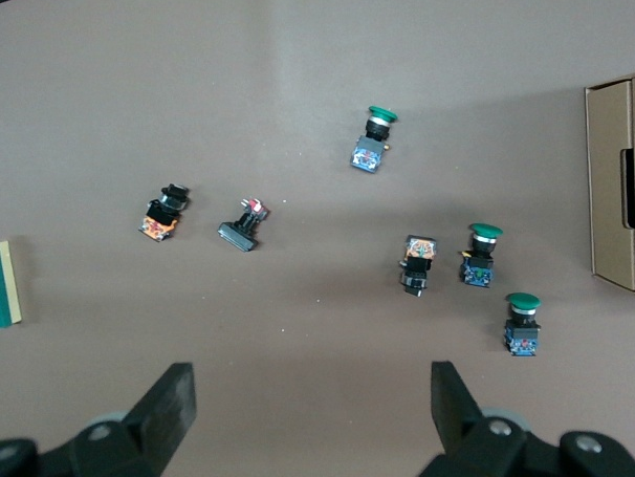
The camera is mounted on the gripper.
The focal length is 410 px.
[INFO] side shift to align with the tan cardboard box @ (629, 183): 335 millimetres to the right.
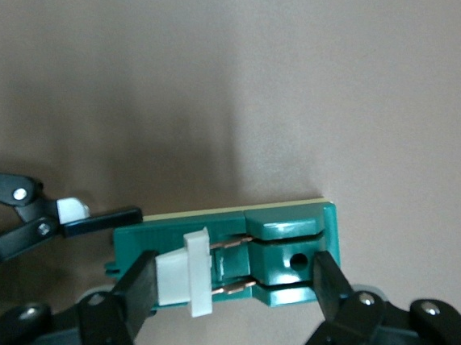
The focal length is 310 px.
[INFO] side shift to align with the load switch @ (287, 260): 25 millimetres to the right.
